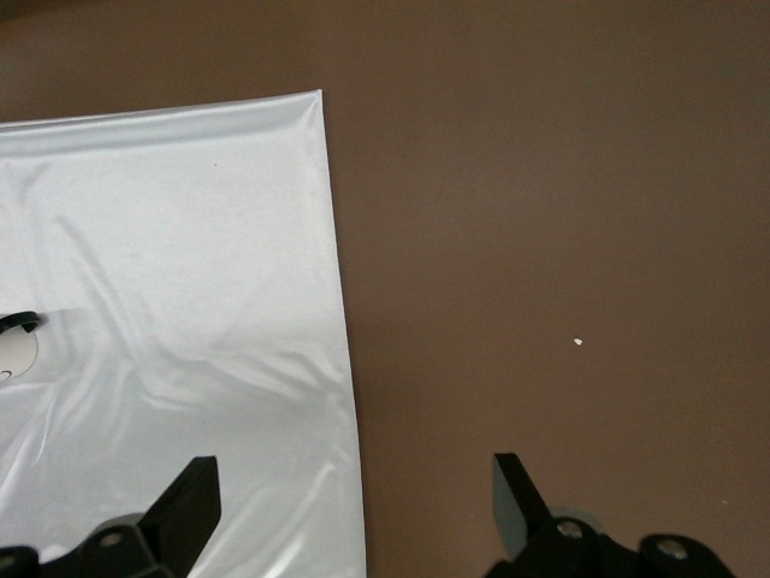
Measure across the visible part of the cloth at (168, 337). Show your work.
Real span ≈ 42.5 cm
Endpoints: (39, 340), (346, 333)
Span in the image = √((346 − 39)² + (340 − 333)²) = 307 px
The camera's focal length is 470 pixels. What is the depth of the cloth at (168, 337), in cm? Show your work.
Depth = focal length × real span ÷ span in the image = 470 × 42.5 ÷ 307 = 65.1 cm
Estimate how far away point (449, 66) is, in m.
0.58
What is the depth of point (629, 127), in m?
0.58
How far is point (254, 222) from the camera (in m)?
0.61
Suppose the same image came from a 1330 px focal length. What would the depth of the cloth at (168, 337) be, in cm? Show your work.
Depth = focal length × real span ÷ span in the image = 1330 × 42.5 ÷ 307 = 184.1 cm
